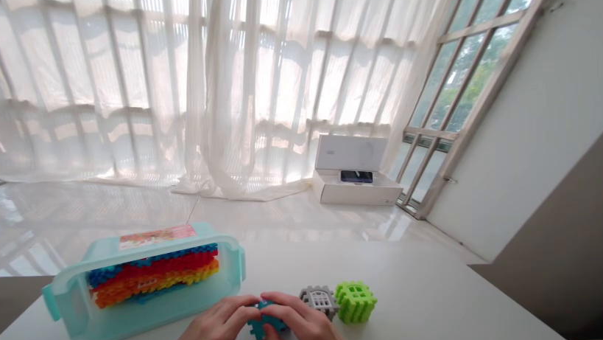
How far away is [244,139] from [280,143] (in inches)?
7.95

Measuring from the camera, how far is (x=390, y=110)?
45.16 inches

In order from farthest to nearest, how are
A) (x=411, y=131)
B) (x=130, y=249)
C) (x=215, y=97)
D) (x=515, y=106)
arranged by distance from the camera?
1. (x=411, y=131)
2. (x=215, y=97)
3. (x=515, y=106)
4. (x=130, y=249)

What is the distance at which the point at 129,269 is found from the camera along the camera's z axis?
0.338m

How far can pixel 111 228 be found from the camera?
1130 millimetres

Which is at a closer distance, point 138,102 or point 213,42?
point 213,42

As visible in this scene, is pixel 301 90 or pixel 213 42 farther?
pixel 301 90

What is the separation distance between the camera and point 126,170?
1.006 meters

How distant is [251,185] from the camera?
112.3cm

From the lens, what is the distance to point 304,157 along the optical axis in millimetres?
1158

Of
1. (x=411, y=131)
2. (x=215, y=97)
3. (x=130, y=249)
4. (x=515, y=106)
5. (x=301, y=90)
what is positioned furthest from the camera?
(x=411, y=131)

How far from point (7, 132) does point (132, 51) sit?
68.5 cm

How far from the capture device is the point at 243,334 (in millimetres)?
294

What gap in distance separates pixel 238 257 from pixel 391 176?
3.334 feet

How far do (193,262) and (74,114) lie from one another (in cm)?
99.7

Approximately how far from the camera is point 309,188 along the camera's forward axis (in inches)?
48.24

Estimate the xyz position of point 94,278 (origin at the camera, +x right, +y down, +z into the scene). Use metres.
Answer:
(-0.327, 0.227, 0.314)

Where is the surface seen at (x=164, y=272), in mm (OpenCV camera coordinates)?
(-245, 243, 375)

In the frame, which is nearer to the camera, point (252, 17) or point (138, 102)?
point (252, 17)

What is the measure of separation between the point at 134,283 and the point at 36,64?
1069 millimetres

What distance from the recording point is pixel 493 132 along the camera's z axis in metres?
0.795

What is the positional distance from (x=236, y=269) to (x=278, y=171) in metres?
0.828

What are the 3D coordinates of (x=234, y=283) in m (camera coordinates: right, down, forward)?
(-0.125, 0.277, 0.401)
